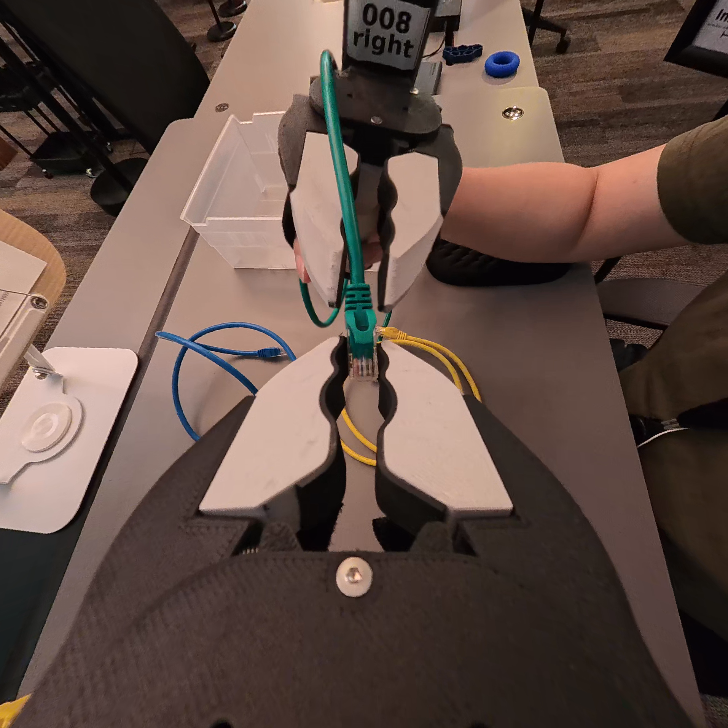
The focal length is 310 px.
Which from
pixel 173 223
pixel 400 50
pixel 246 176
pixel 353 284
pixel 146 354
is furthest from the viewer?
pixel 173 223

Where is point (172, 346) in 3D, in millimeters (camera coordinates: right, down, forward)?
(-263, -24, 422)

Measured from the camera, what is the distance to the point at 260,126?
45.8cm

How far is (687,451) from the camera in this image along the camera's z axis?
27.5 cm

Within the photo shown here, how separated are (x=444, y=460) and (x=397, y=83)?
0.209 m

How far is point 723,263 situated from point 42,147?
3.482 meters

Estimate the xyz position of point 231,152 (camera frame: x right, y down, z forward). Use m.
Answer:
(-0.196, -0.312, 0.452)

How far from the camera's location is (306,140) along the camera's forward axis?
14.6 centimetres

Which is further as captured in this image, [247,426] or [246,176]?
[246,176]

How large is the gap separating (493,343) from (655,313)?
1.012 feet

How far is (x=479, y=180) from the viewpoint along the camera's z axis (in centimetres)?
29.2

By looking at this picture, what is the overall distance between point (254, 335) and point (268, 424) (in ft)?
1.170

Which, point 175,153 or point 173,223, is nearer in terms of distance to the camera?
point 173,223

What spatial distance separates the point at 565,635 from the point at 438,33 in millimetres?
1076

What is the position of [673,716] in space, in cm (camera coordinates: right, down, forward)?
(4.0, 4.6, 4.0)

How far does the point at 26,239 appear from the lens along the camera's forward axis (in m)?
0.301

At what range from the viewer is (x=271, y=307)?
430mm

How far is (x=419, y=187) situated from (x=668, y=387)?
33.2cm

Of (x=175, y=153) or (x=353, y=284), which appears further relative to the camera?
(x=175, y=153)

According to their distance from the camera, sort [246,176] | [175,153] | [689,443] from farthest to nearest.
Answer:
[175,153]
[246,176]
[689,443]

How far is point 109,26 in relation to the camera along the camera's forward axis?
693 millimetres

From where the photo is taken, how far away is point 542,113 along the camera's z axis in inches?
20.66

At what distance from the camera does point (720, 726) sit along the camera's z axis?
0.695m
